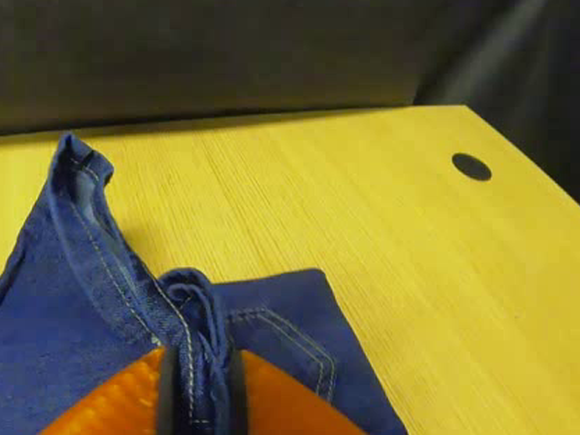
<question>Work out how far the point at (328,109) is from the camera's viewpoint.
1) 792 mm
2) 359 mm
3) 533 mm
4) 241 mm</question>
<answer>3</answer>
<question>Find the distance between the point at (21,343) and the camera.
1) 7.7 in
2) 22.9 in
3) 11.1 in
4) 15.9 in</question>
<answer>1</answer>
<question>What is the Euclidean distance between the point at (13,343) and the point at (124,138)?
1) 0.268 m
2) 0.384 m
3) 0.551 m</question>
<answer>1</answer>
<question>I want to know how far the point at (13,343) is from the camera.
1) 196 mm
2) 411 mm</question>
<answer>1</answer>
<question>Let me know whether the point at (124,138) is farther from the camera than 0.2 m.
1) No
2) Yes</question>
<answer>2</answer>
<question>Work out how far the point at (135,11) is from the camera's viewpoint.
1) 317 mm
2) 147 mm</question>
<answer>1</answer>
